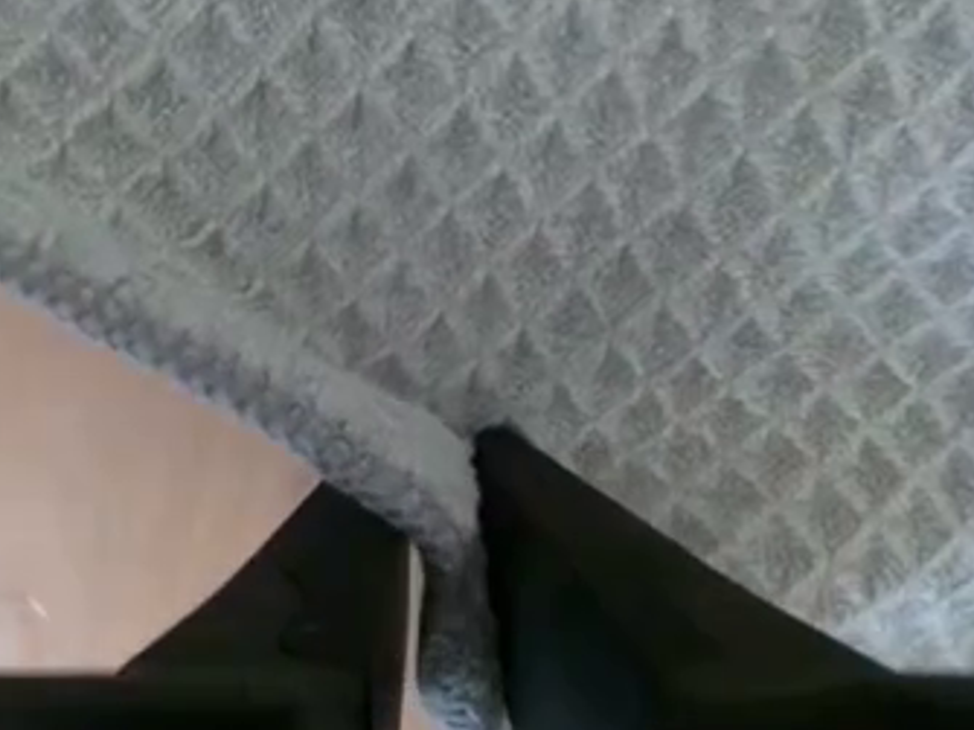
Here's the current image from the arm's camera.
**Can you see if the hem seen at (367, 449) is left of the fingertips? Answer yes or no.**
Yes.

